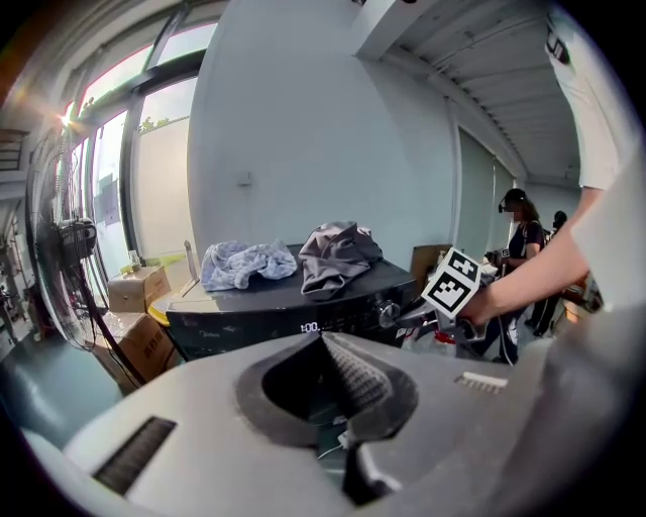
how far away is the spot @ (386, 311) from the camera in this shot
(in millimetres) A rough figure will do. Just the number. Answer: 309
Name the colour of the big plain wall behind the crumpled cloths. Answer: White
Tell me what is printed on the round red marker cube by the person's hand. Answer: The cube is white, not round or red; it has black square patterns.
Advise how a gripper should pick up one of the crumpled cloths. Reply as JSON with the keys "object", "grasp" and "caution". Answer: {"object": "crumpled cloth", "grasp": "pinch a raised fold from above and lift slowly", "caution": "avoid dragging the other cloth along with it"}
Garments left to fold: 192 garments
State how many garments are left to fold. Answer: There are 192 garments left to fold.
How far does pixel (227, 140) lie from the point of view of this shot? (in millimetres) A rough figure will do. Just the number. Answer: 682
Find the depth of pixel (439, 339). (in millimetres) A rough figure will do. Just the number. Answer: 640
